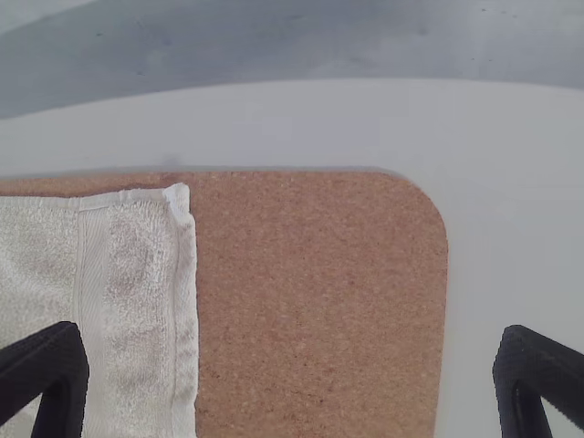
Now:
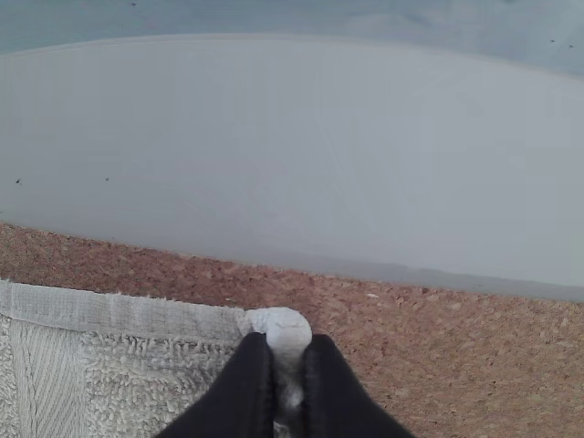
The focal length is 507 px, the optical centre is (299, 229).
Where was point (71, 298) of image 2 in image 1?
[107, 196]
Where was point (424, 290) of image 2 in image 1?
[233, 173]
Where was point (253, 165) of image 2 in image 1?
[175, 139]
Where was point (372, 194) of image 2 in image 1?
[216, 143]
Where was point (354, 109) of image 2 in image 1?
[210, 114]
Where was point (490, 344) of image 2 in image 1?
[260, 191]
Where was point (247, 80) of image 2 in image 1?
[173, 109]
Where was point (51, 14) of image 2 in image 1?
[93, 86]
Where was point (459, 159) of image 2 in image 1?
[248, 125]
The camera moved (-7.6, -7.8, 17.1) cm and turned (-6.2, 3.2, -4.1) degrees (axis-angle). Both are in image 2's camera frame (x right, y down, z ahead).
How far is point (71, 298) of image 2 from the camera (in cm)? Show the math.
Match in image 1: (107, 196)
Lens distortion: too large to triangulate
Estimated depth: about 11.3 cm
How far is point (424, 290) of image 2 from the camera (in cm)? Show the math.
Match in image 1: (233, 173)
Lens distortion: small
Corrected for the turn = (233, 173) rotated by (6.2, -3.2, 4.1) degrees = (209, 110)
Shift in x = 209 - 424 = -215 px
Pixels from centre = 209 - 299 = -90 px
Depth = (focal length * move right - pixels from centre * move ahead) / shift = (507 * (-7.6) - (-90) * 17.1) / (-215) = (-3853.2 - (-1539)) / (-215) = -2314.2 / (-215) = 10.8 cm
